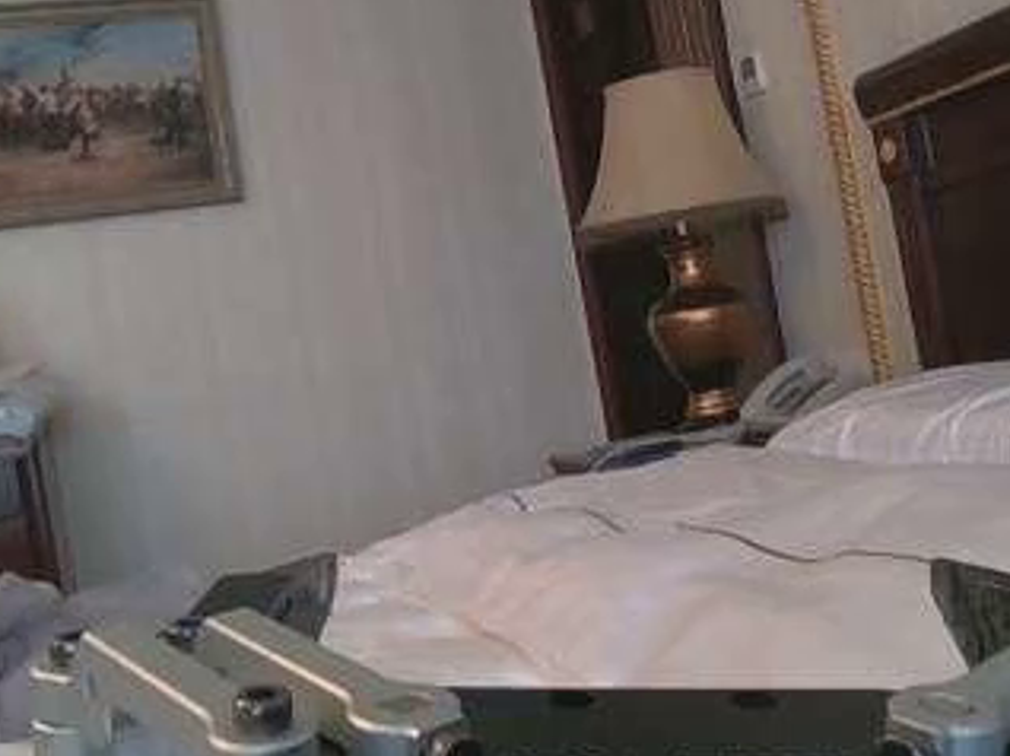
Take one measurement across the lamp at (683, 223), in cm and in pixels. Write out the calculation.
True span ≈ 60.0 cm
Edges: (608, 86), (748, 343)
Span in the image = √((748 − 608)² + (343 − 86)²) = 293 px
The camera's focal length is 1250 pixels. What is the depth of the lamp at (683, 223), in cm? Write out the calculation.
Depth = focal length × true span / span in the image = 1250 × 60.0 / 293 = 256.0 cm
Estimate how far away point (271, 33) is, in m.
3.64
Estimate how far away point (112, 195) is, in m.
3.45
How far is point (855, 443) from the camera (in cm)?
165.3
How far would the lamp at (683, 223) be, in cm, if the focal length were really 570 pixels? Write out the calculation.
Depth = focal length × true span / span in the image = 570 × 60.0 / 293 = 116.7 cm
